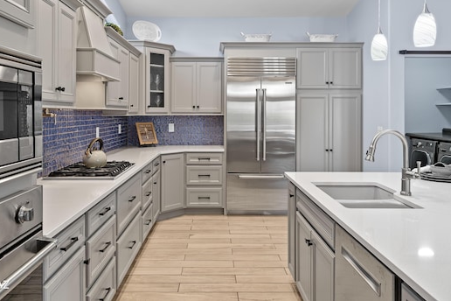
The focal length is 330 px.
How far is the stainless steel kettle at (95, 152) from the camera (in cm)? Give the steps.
Endpoints: (94, 138), (94, 168)
True size ≈ 25.0 cm
Size in pixels = 168 - 138 = 30 px
Distance = focal length · true size / size in pixels = 330 · 25.0 / 30 = 275.0 cm
